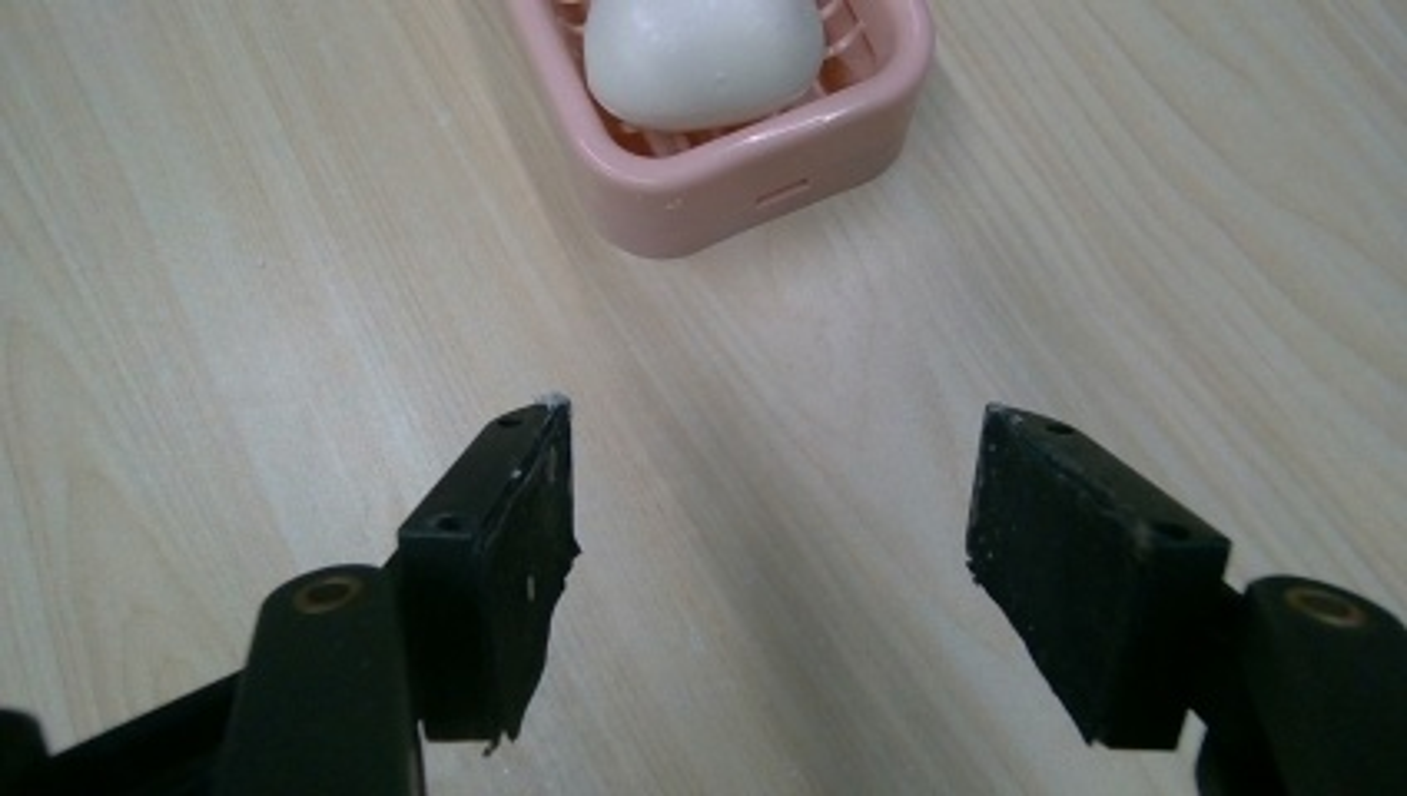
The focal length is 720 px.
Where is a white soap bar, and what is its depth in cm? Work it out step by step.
Location: (701, 64)
Endpoints: (585, 66), (817, 66)
Size in pixels = 817 - 585 = 232 px
Real size ≈ 4.9 cm
Distance from the camera = focal length × real size / size in pixels = 720 × 4.9 / 232 = 15.2 cm
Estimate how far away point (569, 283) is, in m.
0.180
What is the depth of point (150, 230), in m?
0.183
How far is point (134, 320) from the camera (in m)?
0.178
